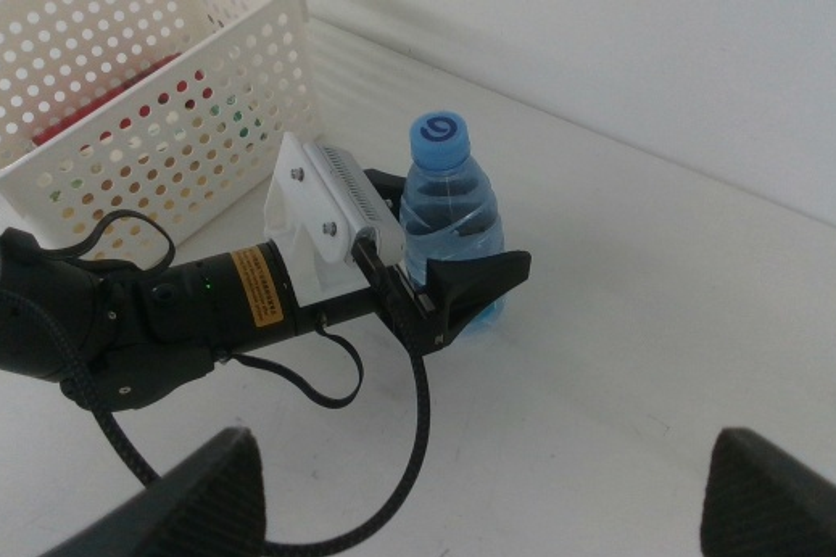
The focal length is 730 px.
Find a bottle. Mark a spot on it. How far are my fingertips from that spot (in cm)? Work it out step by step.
Where the fingertips would meet: pixel (484, 482), depth ~ 11.9 cm
Bottle: pixel (448, 203), depth ~ 40.2 cm
Forward = object depth - fingertip depth = 40.2 - 11.9 = 28.3 cm
Right of the fingertips ~ -0.4 cm
Down from the fingertips ~ -7.8 cm
Straight-line distance = sqrt(forward**2 + right**2 + down**2) = sqrt(28.3**2 + (-0.4)**2 + (-7.8)**2) = 29.4 cm
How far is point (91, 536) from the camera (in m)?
0.08
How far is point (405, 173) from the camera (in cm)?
60.3
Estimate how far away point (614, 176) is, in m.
0.58
